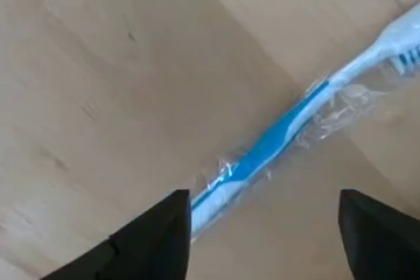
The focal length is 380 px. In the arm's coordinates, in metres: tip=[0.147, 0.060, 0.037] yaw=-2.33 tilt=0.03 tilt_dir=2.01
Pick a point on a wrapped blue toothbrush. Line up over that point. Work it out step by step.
Wrapped blue toothbrush: at (312, 110)
Going straight down, the gripper lands at: (262, 147)
Error right in the picture ≈ 0.019 m
Error up in the picture ≈ 0.014 m
Picture right, in the arm's axes = (cos(yaw), sin(yaw)) = (cos(-2.33), sin(-2.33)) = (-0.688, -0.725)
Picture up, in the arm's axes = (-sin(yaw), cos(yaw)) = (0.725, -0.688)
Move = error right × picture right + error up × picture up = 0.019 × (-0.688, -0.725) + 0.014 × (0.725, -0.688) = (-0.003, -0.023) m
Goal = tip + move = (0.147, 0.060) + (-0.003, -0.023) = (0.144, 0.037) m
Distance to move = √((-0.003)² + (-0.023)²) = 0.023 m
Already lined up (within 0.02 m)? 0.023 ≥ 0.02, so no
